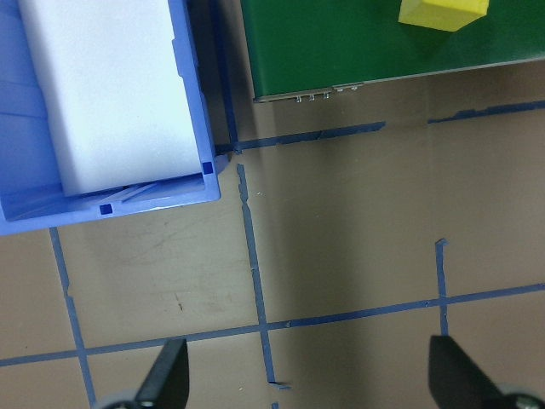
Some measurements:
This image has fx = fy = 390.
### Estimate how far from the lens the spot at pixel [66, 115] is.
Approx. 17.3 inches

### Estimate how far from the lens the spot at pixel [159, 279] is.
Approx. 20.0 inches

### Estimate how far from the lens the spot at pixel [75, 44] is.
Approx. 16.9 inches

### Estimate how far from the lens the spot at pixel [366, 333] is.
Approx. 20.9 inches

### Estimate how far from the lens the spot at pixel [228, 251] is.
Approx. 19.9 inches

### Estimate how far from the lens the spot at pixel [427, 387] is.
Approx. 21.5 inches

